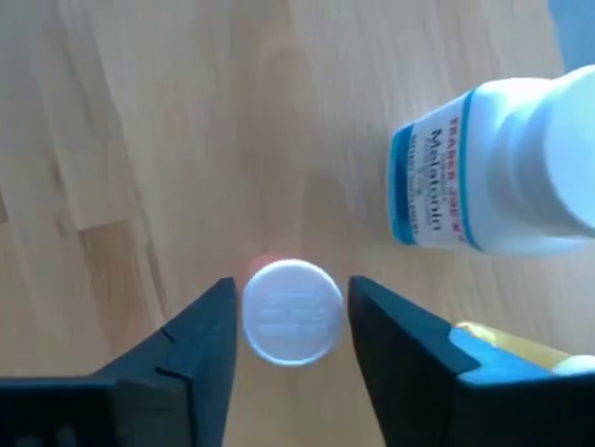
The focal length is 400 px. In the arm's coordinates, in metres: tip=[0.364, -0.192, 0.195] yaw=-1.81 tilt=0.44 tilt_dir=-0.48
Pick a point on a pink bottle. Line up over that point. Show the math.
Pink bottle: at (289, 309)
Going straight down, the gripper lands at: (298, 293)
Offset right in the picture ≈ -0.003 m
Offset up in the picture ≈ -0.003 m
Picture right, in the arm's axes = (cos(yaw), sin(yaw)) = (cos(-1.81), sin(-1.81)) = (-0.237, -0.972)
Picture up, in the arm's axes = (-sin(yaw), cos(yaw)) = (0.972, -0.237)
Move = offset right × picture right + offset up × picture up = -0.003 × (-0.237, -0.972) + (-0.003) × (0.972, -0.237) = (-0.002, 0.004) m
Target = tip + move = (0.364, -0.192) + (-0.002, 0.004) = (0.362, -0.188) m
Length of the move = √((-0.002)² + 0.004²) = 0.004 m
Lined up before the move (within 0.02 m)? 0.004 < 0.02, so yes
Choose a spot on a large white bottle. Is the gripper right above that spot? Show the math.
Large white bottle: at (527, 162)
Going straight down, the gripper lands at: (298, 293)
Offset right in the picture ≈ 0.048 m
Offset up in the picture ≈ 0.032 m
Picture right, in the arm's axes = (cos(yaw), sin(yaw)) = (cos(-1.81), sin(-1.81)) = (-0.237, -0.972)
Picture up, in the arm's axes = (-sin(yaw), cos(yaw)) = (0.972, -0.237)
Move = offset right × picture right + offset up × picture up = 0.048 × (-0.237, -0.972) + 0.032 × (0.972, -0.237) = (0.020, -0.054) m
Target = tip + move = (0.364, -0.192) + (0.020, -0.054) = (0.384, -0.246) m
Length of the move = √(0.020² + (-0.054)²) = 0.058 m
Lined up (within 0.02 m)? 0.058 ≥ 0.02, so no
